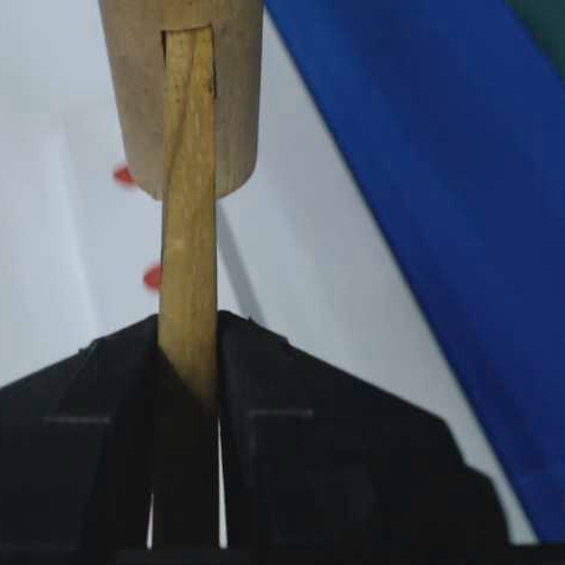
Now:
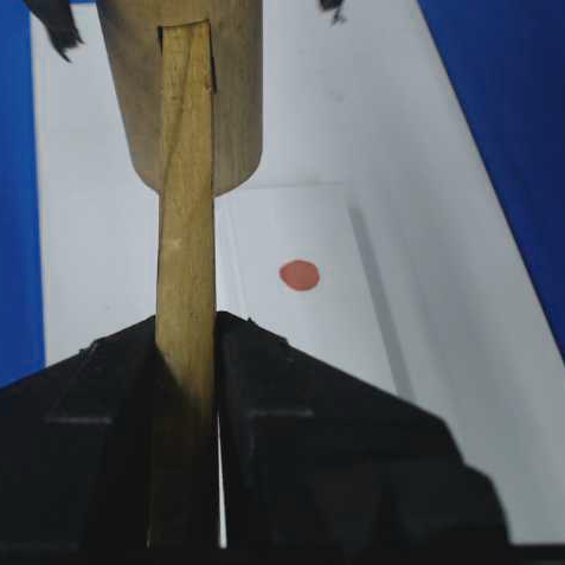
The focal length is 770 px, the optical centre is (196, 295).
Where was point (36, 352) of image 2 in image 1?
out of view
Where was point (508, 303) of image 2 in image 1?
[325, 183]
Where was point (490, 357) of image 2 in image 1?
[311, 227]
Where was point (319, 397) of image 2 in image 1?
on the gripper
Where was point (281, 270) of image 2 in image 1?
[115, 173]
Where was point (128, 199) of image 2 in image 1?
out of view
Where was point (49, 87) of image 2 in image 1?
out of view
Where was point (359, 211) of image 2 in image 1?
hidden
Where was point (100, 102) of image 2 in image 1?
out of view
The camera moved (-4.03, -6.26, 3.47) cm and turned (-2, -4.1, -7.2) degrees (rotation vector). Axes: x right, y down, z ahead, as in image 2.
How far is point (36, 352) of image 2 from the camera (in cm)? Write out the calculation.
In image 1: out of view, so can't triangulate
Estimated depth ≈ 33.0 cm
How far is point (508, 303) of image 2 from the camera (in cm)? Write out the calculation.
In image 1: (325, 183)
Lens distortion: small
Without the rotation = (325, 183) rotated by (2, 4.1, 7.2) degrees = (398, 174)
Shift in y = 174 - 303 = -129 px
Pixels from centre = 174 - 295 = -121 px
Depth = (focal length * move down - pixels from centre * move ahead) / shift = (770 * (-6.26) - (-121) * 3.47) / (-129) = (-4820.2 - (-419.87)) / (-129) = -4400.33 / (-129) = 34.1 cm
